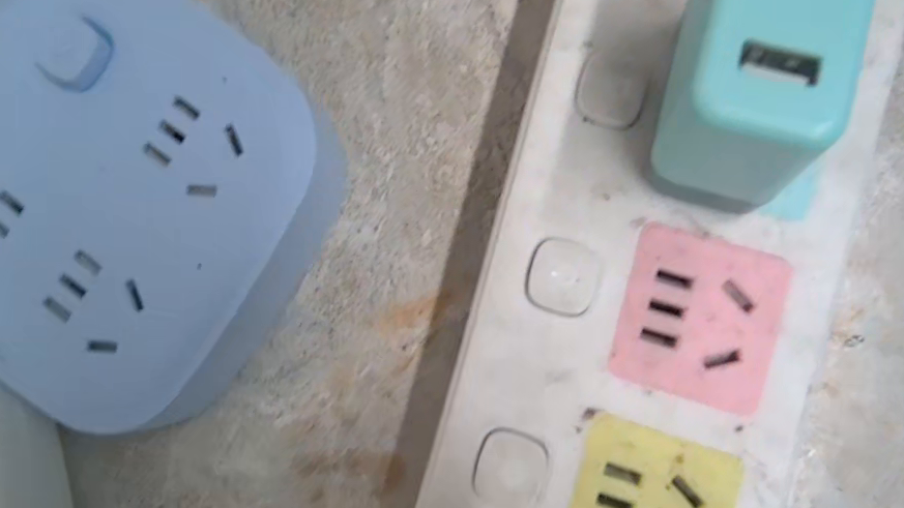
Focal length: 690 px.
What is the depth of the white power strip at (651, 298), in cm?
15.1
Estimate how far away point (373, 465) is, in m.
0.188
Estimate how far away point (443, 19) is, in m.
0.195
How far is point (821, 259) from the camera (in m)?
0.153
